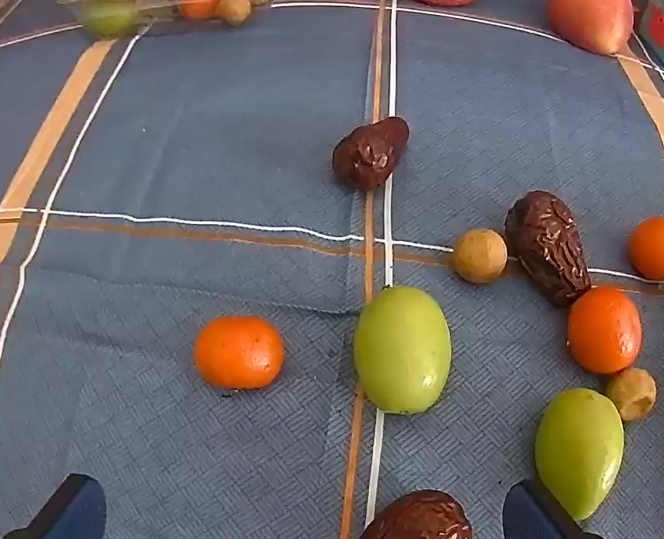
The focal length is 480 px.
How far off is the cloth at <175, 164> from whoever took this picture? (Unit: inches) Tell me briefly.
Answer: The depth of the cloth at <175, 164> is 10.3 inches.
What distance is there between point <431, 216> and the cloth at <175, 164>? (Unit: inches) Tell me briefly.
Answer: Point <431, 216> and the cloth at <175, 164> are 5.7 inches apart.
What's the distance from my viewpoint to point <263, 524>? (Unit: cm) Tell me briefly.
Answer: The range from the camera to point <263, 524> is 16.9 centimetres.
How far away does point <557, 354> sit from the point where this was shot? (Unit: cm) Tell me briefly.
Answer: Point <557, 354> sits 20.6 centimetres from the camera.
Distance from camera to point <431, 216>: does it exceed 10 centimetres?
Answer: Yes
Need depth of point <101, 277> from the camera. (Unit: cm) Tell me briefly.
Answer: The z-distance from the camera to point <101, 277> is 22.7 centimetres.
